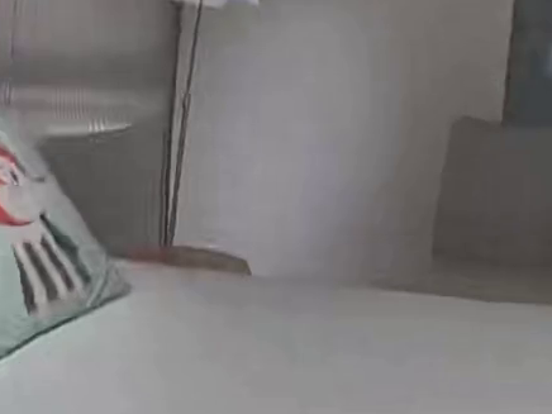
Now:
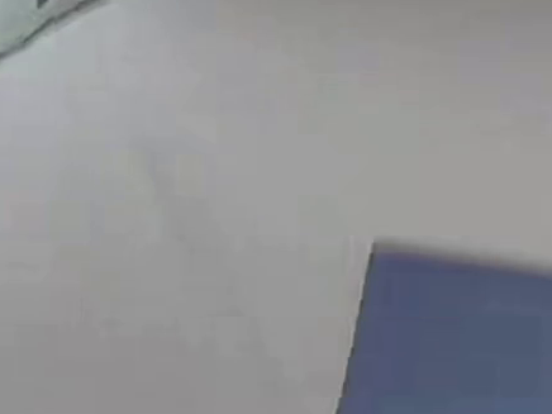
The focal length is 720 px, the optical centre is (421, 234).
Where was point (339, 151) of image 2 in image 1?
out of view
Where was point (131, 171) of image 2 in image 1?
out of view
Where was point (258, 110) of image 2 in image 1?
out of view
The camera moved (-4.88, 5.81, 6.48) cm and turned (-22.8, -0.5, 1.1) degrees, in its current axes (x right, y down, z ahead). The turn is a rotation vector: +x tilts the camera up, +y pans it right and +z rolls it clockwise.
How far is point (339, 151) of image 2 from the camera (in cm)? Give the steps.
Match in image 1: out of view, so can't triangulate
Depth by eye ≈ 62.4 cm
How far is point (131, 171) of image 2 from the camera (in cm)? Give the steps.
Match in image 1: out of view, so can't triangulate
Depth by eye ≈ 57.1 cm
